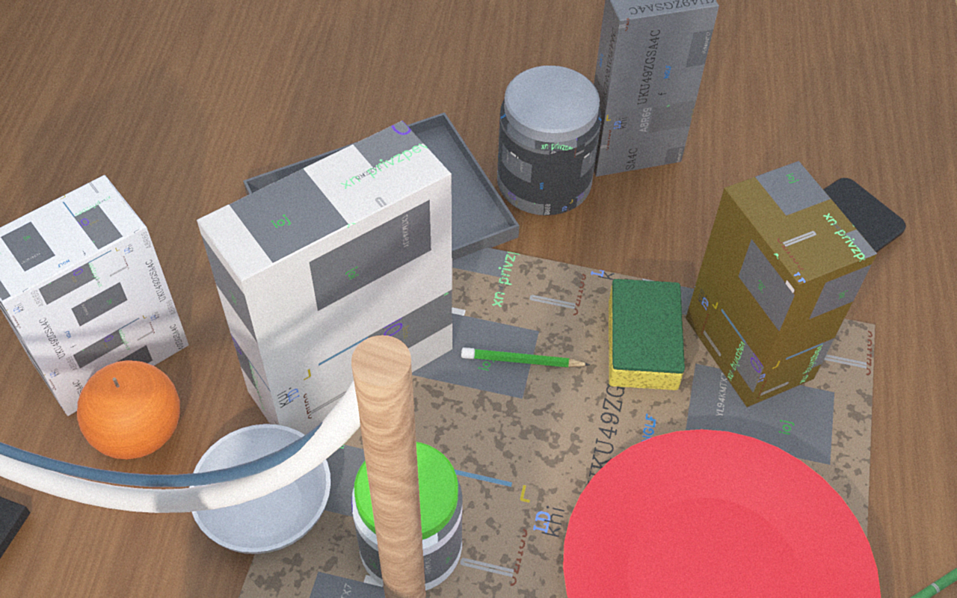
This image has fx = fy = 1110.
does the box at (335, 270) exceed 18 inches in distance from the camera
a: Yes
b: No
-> a: Yes
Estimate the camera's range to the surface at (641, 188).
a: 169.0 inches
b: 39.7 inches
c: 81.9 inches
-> b: 39.7 inches
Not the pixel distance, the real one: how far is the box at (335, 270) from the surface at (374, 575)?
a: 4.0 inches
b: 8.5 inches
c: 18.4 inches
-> b: 8.5 inches
